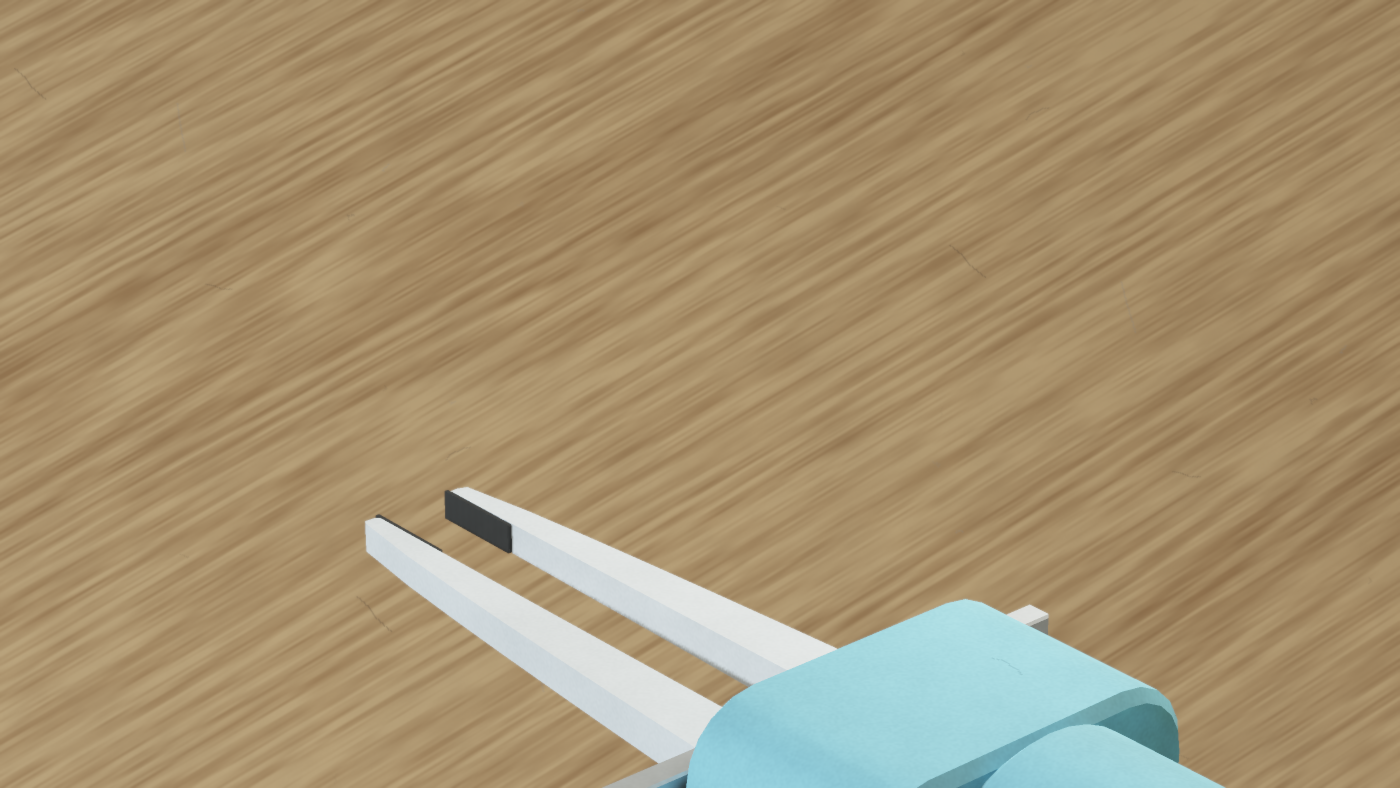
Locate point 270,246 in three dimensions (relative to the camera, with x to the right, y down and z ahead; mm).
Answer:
(-226, -78, 1917)

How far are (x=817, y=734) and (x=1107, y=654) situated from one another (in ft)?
3.986

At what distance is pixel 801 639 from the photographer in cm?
69.5

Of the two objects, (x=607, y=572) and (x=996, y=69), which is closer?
(x=607, y=572)

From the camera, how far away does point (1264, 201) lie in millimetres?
1922

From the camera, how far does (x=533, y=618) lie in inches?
27.70

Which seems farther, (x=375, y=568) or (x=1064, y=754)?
(x=375, y=568)

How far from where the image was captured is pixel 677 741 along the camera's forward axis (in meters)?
0.661

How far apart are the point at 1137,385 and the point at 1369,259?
0.144m

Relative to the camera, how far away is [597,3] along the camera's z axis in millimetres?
1975

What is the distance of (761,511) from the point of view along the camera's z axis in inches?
72.96

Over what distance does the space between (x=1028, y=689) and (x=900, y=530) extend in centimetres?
121.4

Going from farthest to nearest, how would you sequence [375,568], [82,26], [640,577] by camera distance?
1. [82,26]
2. [375,568]
3. [640,577]

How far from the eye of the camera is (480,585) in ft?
2.351

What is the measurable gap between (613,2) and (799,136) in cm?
13.0

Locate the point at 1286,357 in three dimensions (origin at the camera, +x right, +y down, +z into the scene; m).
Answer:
(0.304, -0.019, 1.886)

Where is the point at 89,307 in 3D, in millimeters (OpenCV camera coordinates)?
(-319, -45, 1903)

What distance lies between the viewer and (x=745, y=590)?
1836 mm

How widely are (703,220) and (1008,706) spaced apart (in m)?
1.300

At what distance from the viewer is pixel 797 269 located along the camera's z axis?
1909 millimetres

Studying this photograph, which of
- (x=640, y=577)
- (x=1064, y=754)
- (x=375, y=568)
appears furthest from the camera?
(x=375, y=568)

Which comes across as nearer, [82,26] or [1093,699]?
[1093,699]

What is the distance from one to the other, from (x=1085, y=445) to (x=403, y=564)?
1.164 meters
